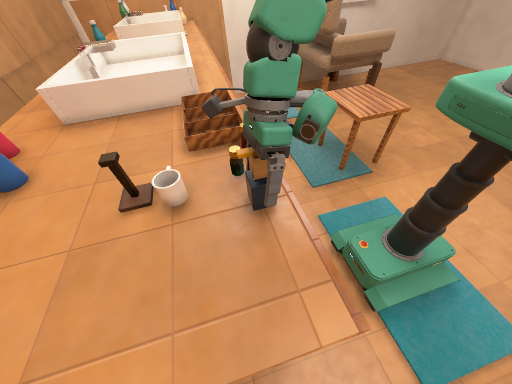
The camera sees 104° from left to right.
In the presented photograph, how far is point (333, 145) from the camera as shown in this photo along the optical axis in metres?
2.110

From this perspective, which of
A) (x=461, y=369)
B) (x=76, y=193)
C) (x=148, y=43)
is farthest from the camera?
(x=148, y=43)

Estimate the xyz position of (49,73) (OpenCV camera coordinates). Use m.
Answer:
(-1.718, -0.986, 1.670)

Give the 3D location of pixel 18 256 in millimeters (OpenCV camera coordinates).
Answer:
(-468, 127, 396)

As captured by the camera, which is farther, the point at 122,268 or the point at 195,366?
the point at 122,268

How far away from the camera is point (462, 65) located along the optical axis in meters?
3.509

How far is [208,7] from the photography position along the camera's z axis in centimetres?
241.8

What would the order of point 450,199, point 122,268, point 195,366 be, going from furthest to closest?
point 450,199
point 122,268
point 195,366

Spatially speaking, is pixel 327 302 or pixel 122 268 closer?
pixel 327 302

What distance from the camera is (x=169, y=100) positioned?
0.807 metres

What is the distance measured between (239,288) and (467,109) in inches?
30.87

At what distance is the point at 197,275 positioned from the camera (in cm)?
35.1

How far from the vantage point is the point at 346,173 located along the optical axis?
181.5 centimetres

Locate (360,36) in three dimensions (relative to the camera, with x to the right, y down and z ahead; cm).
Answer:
(110.5, -164.4, 212.2)

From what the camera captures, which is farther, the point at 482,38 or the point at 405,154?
the point at 482,38

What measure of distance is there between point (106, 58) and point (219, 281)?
153.8 centimetres

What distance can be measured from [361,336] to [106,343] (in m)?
1.184

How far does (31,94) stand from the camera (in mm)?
1440

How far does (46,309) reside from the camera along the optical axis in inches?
12.89

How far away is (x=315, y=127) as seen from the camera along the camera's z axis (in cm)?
26.6

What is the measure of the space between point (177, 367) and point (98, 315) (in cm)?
15.7

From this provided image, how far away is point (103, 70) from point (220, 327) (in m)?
1.485

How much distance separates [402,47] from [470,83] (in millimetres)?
4071
